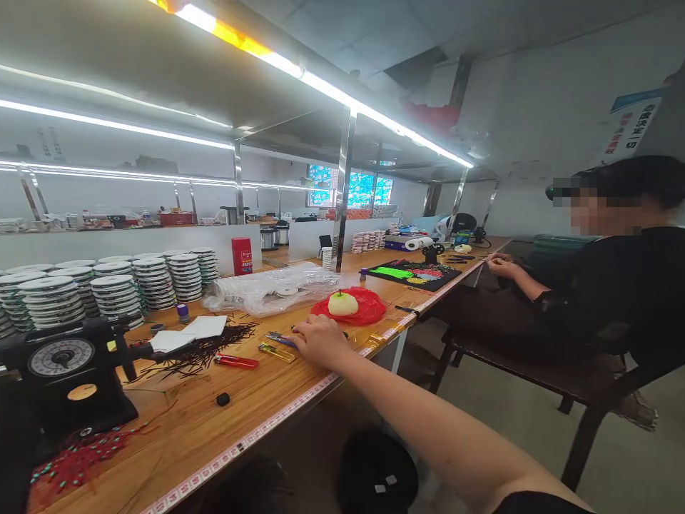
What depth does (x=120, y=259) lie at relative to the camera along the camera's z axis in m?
0.52

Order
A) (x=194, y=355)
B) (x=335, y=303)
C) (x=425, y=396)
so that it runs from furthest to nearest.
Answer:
(x=335, y=303) → (x=194, y=355) → (x=425, y=396)

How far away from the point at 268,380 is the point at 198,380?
0.367 ft

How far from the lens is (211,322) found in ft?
1.59

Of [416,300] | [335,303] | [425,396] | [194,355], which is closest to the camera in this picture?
[425,396]

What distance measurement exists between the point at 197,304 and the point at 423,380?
1194 mm

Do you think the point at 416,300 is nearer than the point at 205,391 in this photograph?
No

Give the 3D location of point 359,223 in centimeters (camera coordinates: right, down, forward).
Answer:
(11.6, -32.4, 163.2)

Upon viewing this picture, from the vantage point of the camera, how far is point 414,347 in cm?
139.3

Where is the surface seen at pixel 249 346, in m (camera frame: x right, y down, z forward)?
(-0.183, 0.235, 0.428)

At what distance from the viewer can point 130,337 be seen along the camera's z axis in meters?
0.43

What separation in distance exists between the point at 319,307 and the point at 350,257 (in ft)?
3.42

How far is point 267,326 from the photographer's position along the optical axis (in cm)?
50.7

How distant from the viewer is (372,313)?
0.59m

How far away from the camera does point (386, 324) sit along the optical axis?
0.58m

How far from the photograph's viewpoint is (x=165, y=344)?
0.40 metres

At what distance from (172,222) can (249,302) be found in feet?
9.58

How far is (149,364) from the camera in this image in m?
0.35

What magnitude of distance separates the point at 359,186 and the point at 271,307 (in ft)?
13.56

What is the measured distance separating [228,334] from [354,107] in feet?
2.56

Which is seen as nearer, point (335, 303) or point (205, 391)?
point (205, 391)

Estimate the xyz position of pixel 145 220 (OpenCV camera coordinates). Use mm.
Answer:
(-2275, -564, 2303)

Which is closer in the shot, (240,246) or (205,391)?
(205,391)
